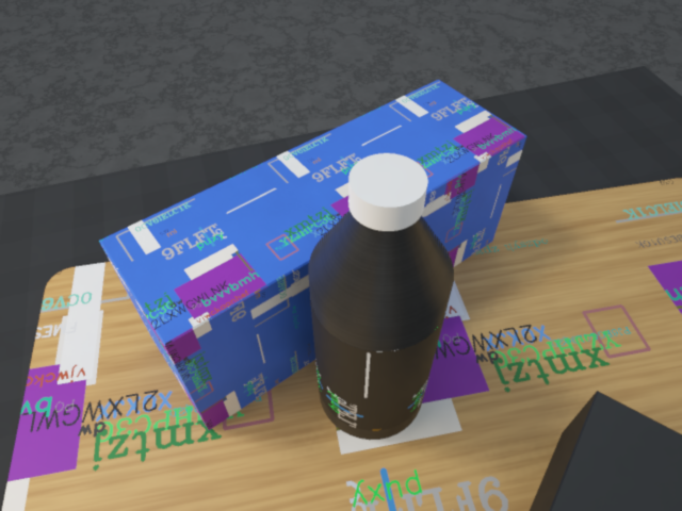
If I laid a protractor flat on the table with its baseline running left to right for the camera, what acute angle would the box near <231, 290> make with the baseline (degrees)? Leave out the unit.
37

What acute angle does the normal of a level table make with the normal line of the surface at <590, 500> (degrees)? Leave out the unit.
0

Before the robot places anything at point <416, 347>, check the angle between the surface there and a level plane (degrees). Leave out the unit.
90

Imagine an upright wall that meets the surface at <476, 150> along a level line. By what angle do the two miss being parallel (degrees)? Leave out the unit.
90

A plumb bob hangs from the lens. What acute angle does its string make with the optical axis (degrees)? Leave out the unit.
39

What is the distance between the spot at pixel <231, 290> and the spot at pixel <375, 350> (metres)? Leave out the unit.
0.08

